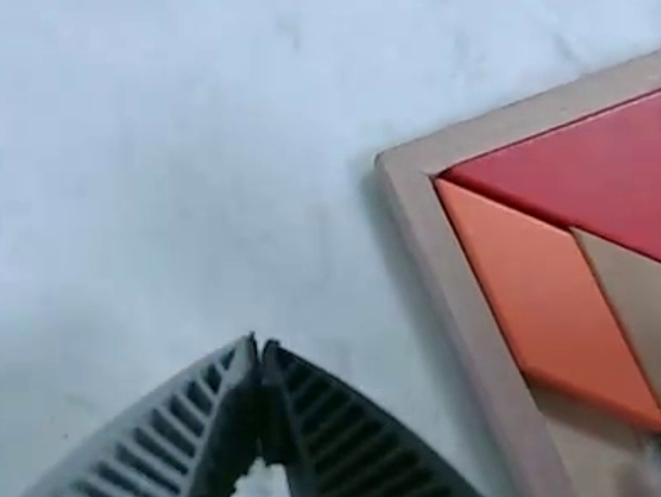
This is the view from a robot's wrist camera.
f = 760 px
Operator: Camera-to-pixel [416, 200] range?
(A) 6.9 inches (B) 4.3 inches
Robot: (A)
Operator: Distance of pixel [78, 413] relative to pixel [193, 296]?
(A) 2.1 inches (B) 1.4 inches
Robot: (B)
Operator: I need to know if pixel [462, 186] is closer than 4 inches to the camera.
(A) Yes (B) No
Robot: (B)
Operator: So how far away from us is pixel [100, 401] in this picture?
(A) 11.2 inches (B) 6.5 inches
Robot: (B)
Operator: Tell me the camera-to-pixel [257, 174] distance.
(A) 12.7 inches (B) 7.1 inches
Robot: (B)
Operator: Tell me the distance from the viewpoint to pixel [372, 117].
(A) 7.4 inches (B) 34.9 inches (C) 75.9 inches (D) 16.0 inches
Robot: (A)
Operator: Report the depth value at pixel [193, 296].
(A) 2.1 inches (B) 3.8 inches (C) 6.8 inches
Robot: (C)
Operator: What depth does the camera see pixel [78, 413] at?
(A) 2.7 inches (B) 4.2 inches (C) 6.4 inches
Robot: (C)
